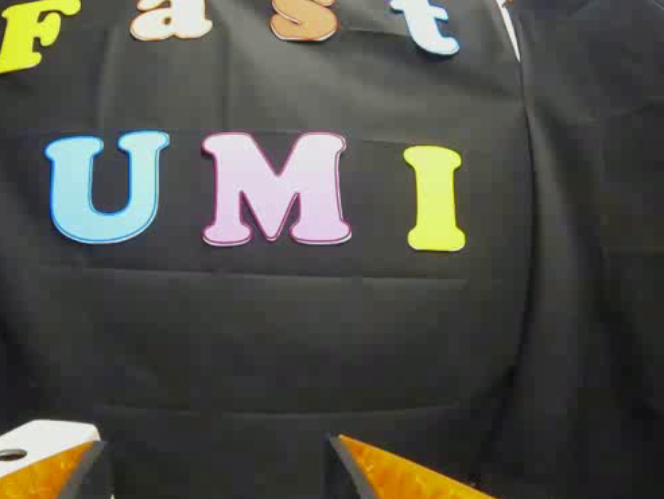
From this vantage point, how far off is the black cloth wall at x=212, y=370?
around 95.6cm
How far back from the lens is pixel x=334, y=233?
around 108.4cm
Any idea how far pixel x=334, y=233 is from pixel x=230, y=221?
around 25.4cm
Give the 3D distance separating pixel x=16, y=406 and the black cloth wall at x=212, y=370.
around 52.7cm
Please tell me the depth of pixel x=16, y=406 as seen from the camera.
around 82.5cm
